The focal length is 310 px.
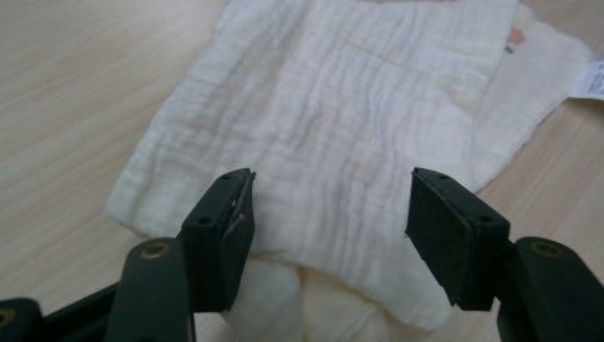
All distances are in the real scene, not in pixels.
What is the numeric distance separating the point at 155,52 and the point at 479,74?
18.3 centimetres

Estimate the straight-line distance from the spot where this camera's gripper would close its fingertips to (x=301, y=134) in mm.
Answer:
33

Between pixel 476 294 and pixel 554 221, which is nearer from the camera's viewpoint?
pixel 476 294

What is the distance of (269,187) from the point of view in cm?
11.8

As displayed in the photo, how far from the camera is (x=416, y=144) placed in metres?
0.157

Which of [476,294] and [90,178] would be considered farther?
[90,178]

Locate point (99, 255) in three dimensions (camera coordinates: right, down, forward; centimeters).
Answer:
(-8.6, 3.6, 12.9)

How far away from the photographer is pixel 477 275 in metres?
0.067

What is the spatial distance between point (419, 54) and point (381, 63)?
0.087 feet

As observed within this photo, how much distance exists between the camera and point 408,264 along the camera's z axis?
11.6 centimetres

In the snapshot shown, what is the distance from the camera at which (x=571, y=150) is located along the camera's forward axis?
16.2 centimetres

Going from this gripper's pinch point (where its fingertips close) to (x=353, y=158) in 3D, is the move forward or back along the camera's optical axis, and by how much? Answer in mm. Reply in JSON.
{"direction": "forward", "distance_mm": 25}

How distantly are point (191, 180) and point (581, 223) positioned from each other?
17.5cm

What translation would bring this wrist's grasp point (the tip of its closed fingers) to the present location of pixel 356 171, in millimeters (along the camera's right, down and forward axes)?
(15, -7, 24)

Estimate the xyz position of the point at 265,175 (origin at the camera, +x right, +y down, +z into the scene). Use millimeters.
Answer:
(-14, 2, 120)

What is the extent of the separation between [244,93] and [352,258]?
0.083m

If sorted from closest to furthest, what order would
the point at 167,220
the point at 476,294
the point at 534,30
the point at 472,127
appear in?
the point at 476,294 → the point at 167,220 → the point at 472,127 → the point at 534,30

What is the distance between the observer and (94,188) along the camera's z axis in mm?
141

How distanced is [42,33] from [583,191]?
0.998ft

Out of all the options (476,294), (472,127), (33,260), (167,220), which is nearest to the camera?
(476,294)

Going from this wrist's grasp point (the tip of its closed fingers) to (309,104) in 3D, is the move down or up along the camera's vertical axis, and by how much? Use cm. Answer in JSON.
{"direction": "up", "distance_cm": 3.8}

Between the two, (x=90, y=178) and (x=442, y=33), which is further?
(x=442, y=33)

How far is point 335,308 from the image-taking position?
115mm

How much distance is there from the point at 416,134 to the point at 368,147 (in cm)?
3.4

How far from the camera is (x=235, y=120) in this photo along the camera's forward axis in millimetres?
132

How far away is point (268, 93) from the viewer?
0.460 ft

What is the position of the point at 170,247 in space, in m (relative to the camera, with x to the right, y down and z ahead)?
(-0.028, 0.016, 0.066)
